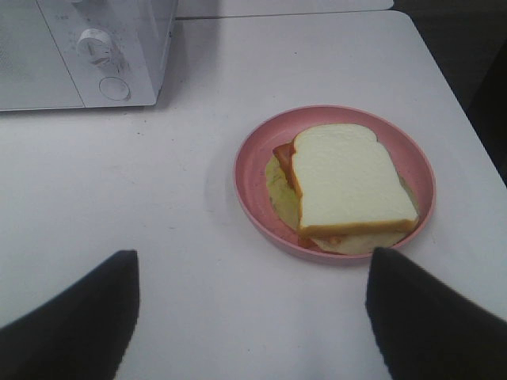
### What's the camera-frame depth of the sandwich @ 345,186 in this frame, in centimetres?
Approximately 38.4 cm.

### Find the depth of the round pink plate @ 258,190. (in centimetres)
Approximately 43.6 cm.

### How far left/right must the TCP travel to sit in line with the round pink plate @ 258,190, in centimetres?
Right 1.2 cm.

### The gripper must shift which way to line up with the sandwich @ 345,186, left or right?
Right.

